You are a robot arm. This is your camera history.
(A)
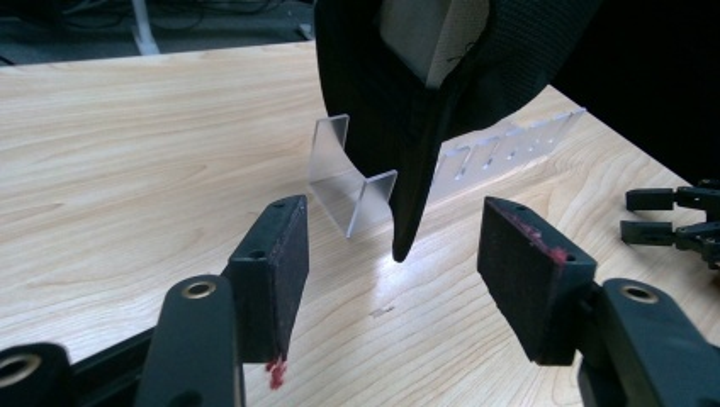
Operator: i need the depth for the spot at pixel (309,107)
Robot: roughly 391mm
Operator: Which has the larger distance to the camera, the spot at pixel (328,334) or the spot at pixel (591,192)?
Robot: the spot at pixel (591,192)
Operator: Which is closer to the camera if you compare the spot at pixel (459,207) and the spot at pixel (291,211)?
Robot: the spot at pixel (291,211)
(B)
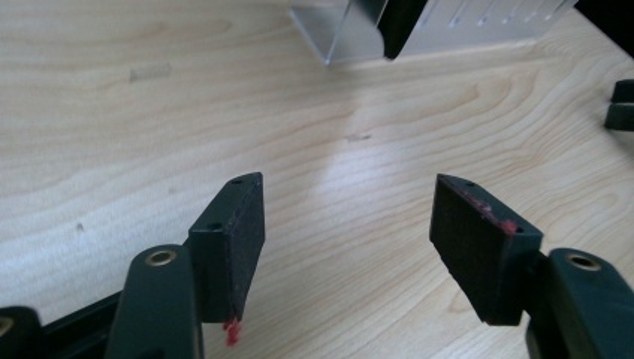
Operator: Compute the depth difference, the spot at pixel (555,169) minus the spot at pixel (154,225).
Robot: roughly 114mm
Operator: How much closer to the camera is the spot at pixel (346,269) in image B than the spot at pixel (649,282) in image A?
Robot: 182mm
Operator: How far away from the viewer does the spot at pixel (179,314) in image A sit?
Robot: roughly 60mm
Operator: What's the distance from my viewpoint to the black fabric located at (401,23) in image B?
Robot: roughly 187mm
